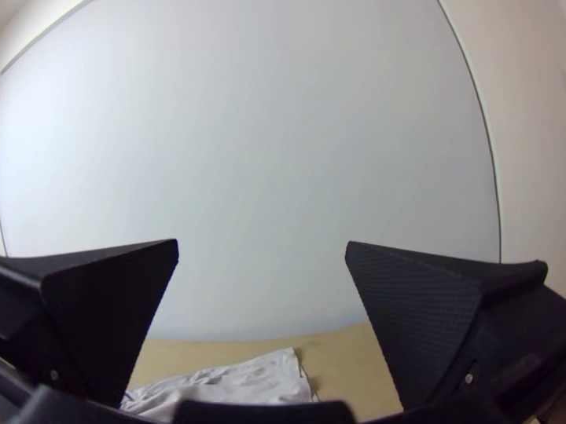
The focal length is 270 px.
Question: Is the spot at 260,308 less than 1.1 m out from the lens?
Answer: Yes

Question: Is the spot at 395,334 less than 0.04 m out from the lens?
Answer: No

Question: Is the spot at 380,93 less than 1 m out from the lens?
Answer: Yes

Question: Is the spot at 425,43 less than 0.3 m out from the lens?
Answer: No

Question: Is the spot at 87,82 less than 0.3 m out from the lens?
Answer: No

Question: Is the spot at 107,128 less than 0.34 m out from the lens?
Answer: No

